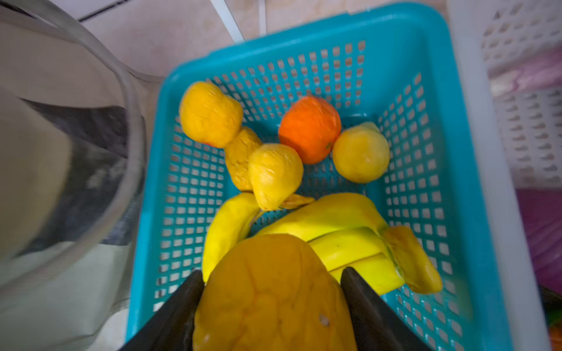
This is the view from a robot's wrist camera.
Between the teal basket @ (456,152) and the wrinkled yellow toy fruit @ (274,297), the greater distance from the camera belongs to the teal basket.
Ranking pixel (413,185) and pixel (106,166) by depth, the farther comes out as pixel (106,166).
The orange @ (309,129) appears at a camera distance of one hundred ninety-six millimetres.
